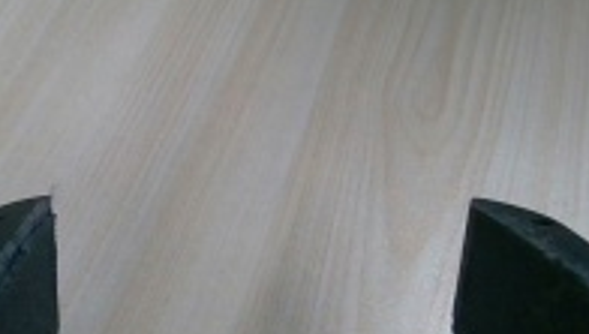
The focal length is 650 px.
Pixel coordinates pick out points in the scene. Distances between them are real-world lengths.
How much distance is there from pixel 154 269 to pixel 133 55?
7.8cm

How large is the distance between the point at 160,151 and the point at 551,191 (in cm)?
11.6

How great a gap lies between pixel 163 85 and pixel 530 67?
12.4 cm

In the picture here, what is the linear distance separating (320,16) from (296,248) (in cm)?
9.4

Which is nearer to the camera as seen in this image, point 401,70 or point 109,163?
point 109,163

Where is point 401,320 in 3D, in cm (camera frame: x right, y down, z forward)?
(2.7, 4.0, 17.2)

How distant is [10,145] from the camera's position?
183 mm

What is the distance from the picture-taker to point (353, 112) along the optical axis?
0.692 ft

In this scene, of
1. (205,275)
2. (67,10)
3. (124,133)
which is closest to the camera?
(205,275)

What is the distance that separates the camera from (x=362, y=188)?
0.195 m

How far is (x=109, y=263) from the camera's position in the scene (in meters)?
0.167

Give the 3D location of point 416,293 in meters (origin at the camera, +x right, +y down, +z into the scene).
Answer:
(0.032, 0.034, 0.177)

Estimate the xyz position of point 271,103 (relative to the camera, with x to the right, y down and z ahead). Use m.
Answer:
(-0.008, -0.020, 0.208)

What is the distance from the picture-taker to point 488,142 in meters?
0.212

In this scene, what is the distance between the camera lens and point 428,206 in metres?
0.195

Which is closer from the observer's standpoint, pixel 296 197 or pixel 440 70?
pixel 296 197

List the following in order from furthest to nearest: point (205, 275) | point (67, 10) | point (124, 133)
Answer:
point (67, 10)
point (124, 133)
point (205, 275)

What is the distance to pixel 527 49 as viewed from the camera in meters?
0.240

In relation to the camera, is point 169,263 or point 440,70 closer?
point 169,263

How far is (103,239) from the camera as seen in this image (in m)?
0.171

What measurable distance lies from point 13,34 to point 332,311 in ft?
0.450

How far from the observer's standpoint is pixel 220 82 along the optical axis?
210mm

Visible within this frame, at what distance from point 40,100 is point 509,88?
0.498 feet
